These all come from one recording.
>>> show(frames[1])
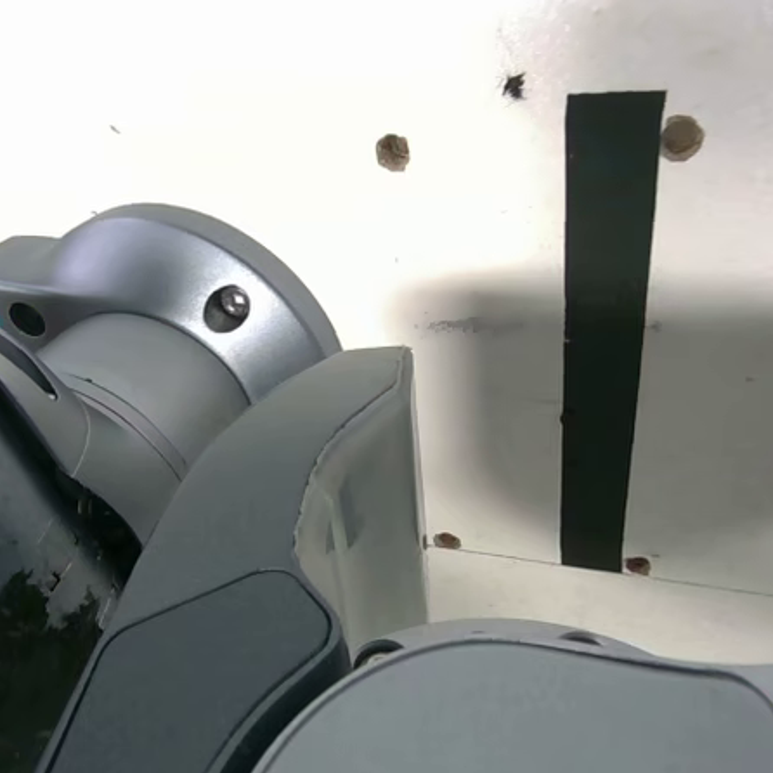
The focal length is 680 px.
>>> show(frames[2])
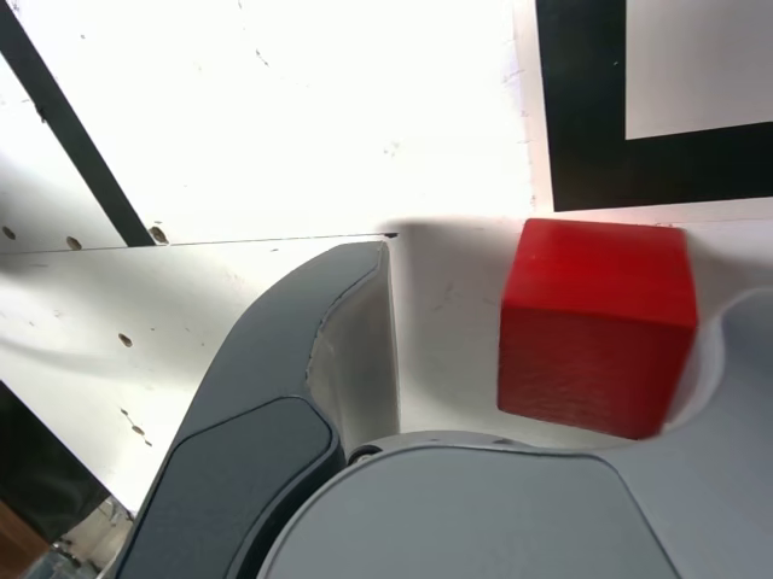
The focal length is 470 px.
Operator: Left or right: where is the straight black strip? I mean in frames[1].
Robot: right
